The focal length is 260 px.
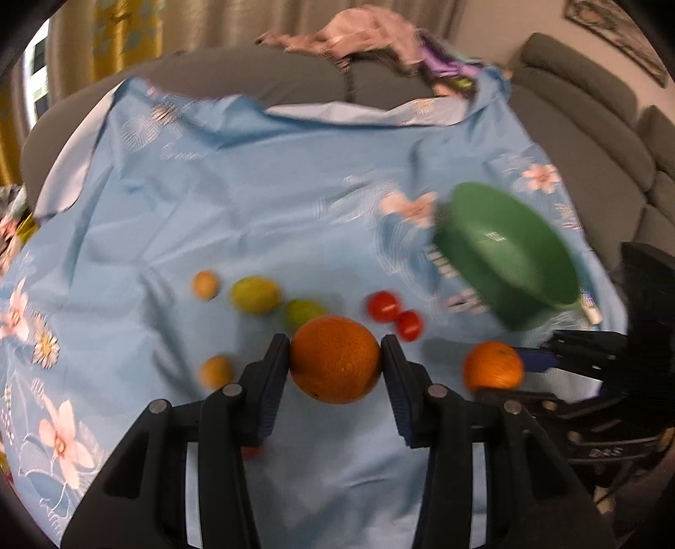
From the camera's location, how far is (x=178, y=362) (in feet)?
0.554

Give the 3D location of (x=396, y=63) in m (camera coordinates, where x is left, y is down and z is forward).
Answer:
(-0.143, -0.522, 0.465)

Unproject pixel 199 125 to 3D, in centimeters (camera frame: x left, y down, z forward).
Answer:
(23.5, -25.5, 33.7)

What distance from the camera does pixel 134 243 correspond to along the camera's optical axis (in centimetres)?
23.3

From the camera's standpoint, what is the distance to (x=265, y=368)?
0.289ft

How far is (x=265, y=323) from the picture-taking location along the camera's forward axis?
0.711 ft

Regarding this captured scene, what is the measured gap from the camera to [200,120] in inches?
12.90

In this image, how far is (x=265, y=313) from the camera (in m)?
0.220

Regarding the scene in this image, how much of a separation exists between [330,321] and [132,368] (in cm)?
16.8

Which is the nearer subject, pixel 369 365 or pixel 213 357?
pixel 369 365

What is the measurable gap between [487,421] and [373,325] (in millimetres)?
171

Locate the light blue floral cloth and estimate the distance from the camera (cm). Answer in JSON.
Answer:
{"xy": [253, 190], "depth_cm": 31.6}

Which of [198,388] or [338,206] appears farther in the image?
[338,206]

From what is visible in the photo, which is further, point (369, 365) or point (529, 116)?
point (529, 116)

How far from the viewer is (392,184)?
37.1cm

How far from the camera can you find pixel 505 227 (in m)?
0.329

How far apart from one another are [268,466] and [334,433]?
0.182ft

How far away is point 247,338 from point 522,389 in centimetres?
24.9
